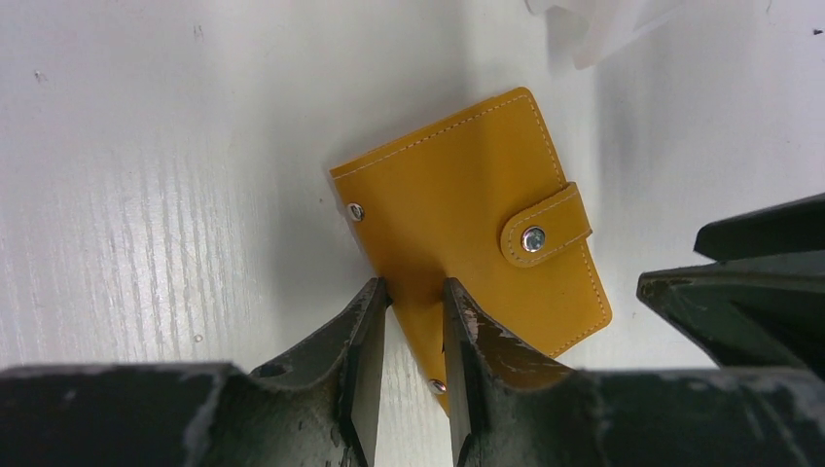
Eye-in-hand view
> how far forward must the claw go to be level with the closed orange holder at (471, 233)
About 15 millimeters, forward only.
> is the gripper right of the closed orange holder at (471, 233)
No
